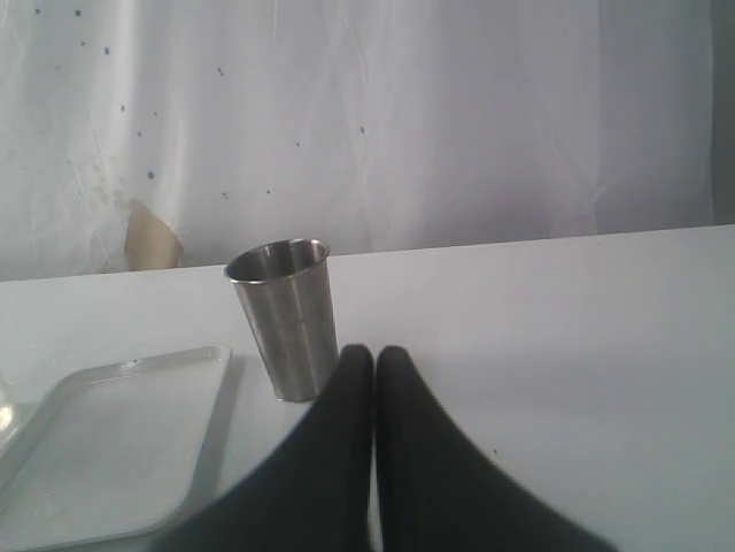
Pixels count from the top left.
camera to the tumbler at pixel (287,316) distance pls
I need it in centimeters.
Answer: Roughly 40.0cm.
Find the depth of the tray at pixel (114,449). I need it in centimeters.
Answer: Roughly 41.4cm.
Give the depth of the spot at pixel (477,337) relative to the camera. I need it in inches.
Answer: Roughly 18.2in.
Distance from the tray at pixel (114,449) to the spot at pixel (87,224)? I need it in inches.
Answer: Roughly 21.5in.
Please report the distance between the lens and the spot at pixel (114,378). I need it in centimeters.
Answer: Roughly 52.3cm.
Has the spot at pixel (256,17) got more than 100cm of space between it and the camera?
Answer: No.
